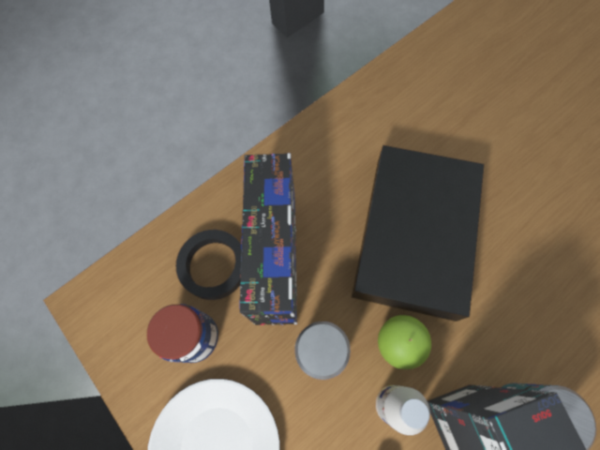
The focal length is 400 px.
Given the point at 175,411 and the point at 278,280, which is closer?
the point at 278,280

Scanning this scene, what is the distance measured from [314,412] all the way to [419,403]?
170 mm

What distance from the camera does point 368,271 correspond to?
22.50 inches

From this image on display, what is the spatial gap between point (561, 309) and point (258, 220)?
469mm

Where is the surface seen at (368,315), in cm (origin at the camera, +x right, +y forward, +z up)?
(10.3, 60.7, -13.6)

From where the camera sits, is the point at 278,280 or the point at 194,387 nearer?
the point at 278,280

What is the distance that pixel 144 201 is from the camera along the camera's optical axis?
1.53 meters

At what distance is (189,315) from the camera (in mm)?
513

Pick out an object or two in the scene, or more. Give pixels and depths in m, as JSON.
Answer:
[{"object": "box", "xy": [421, 233], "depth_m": 0.588}, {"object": "jar", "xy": [182, 334], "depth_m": 0.505}]

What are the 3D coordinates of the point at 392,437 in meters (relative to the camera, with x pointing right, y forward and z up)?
(0.126, 0.551, -0.289)

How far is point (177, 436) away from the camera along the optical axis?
21.76 inches

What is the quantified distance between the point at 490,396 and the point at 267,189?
1.157ft

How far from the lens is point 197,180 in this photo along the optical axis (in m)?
1.56

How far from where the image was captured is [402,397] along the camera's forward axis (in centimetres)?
47.4

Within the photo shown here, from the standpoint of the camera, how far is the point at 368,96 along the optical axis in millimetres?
740

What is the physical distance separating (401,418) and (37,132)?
1789mm

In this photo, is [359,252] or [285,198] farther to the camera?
[359,252]

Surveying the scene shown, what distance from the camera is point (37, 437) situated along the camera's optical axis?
863mm
